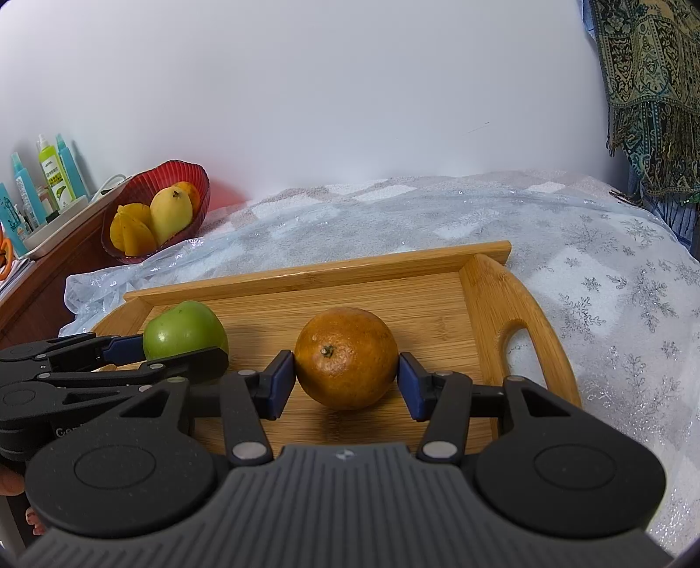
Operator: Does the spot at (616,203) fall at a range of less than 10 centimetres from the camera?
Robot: No
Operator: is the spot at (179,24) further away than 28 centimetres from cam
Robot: Yes
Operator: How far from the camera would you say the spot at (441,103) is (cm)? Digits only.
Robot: 45.7
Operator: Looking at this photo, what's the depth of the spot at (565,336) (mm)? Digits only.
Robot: 177
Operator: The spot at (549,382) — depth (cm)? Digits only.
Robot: 12.4
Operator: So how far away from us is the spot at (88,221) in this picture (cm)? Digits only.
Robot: 45.1
